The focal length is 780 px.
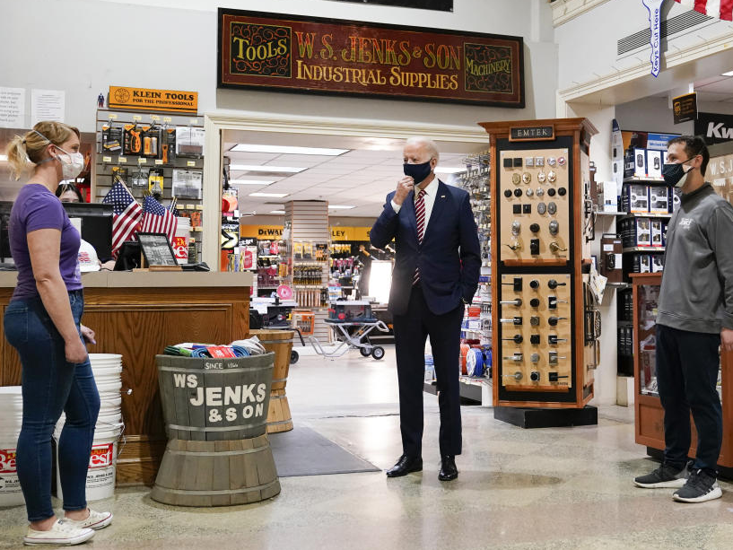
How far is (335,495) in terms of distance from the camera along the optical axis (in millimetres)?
3563

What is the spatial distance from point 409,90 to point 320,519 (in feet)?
14.4

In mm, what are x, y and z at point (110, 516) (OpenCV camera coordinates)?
(-999, 943, 3044)

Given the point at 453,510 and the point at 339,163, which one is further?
the point at 339,163

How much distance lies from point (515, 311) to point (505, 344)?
0.25 m

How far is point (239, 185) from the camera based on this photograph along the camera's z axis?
15463 mm

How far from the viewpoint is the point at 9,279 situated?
11.5 ft

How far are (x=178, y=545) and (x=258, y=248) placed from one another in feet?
58.9

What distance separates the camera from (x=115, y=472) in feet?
11.7

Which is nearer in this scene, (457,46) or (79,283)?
(79,283)

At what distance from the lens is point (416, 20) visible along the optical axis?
266 inches

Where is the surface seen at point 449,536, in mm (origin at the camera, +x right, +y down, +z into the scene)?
(312, 986, 2944)

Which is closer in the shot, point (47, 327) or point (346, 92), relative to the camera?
point (47, 327)

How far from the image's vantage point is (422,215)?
3.95 m

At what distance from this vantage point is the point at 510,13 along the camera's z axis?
6.99 meters

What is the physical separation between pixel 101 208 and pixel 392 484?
2.08 meters

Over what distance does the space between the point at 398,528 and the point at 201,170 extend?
12.9ft

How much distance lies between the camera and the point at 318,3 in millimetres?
6506

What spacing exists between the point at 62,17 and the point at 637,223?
5.11m

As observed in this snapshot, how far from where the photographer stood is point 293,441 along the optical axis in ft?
16.3

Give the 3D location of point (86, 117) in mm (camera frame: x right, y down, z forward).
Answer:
(-2135, -1198, 5941)

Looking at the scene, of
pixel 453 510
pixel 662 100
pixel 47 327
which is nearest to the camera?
pixel 47 327

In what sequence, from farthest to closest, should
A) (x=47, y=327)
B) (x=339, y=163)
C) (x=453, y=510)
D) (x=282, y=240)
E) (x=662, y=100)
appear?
1. (x=282, y=240)
2. (x=339, y=163)
3. (x=662, y=100)
4. (x=453, y=510)
5. (x=47, y=327)
